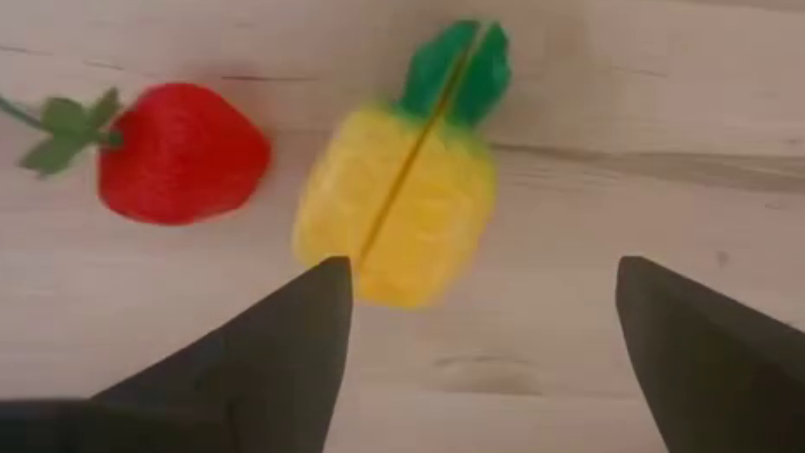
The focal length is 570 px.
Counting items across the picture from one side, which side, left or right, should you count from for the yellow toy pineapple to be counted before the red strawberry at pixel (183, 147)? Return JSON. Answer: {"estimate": "right"}
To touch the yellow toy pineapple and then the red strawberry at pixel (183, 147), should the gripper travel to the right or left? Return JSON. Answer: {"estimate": "left"}
